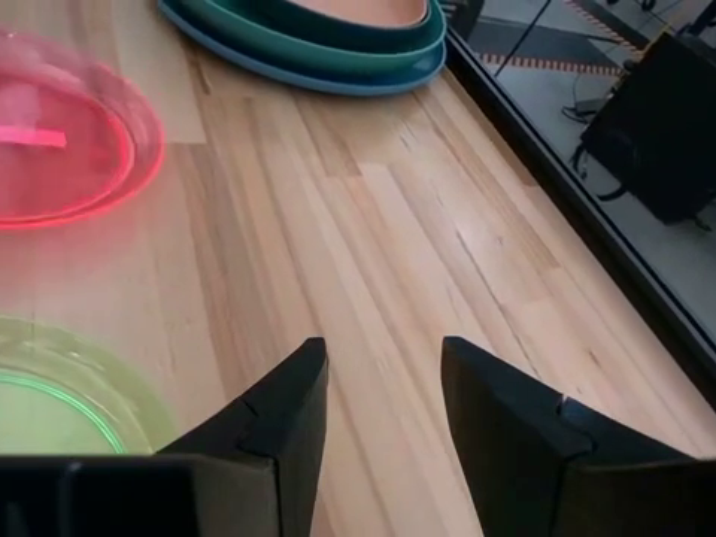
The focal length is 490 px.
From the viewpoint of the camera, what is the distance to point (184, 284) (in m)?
0.23

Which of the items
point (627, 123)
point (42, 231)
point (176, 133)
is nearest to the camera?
point (42, 231)

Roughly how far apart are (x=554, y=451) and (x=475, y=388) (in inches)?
0.97

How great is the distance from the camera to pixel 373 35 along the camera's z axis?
36.3 centimetres

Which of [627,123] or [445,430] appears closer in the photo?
[445,430]

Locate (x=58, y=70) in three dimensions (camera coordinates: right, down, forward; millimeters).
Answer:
(-184, -122, 291)

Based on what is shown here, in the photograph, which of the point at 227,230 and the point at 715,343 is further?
the point at 715,343

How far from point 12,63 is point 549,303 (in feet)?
1.17

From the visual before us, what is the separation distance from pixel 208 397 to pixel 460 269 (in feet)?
0.55

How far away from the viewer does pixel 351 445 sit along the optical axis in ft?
0.68

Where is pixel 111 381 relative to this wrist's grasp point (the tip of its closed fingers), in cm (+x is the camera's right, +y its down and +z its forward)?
(-10.6, 2.6, 8.0)

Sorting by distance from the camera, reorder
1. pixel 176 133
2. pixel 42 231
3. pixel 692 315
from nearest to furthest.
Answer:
pixel 42 231 → pixel 176 133 → pixel 692 315

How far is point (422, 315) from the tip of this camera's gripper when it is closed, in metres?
0.16

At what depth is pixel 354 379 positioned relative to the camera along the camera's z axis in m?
0.23

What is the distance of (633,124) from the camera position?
2.03 meters

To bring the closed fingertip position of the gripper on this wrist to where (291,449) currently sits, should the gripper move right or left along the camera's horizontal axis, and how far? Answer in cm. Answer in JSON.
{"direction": "left", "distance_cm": 1.6}

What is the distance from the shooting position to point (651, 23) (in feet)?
12.05

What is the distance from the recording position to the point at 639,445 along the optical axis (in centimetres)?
6.2

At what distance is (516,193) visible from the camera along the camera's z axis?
0.37 meters

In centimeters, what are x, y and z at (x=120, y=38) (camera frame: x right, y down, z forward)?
(-16.7, -16.1, 33.3)

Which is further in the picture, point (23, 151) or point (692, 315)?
point (692, 315)

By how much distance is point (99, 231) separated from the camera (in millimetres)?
230

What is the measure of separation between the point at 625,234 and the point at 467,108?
0.565 ft

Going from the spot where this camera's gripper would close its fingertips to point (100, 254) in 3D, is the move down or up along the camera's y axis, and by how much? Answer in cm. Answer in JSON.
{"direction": "up", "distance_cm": 2.6}

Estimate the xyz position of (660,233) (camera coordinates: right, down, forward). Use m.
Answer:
(1.255, -0.145, 2.023)

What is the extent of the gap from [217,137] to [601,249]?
276 mm

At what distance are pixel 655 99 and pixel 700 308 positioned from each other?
0.84m
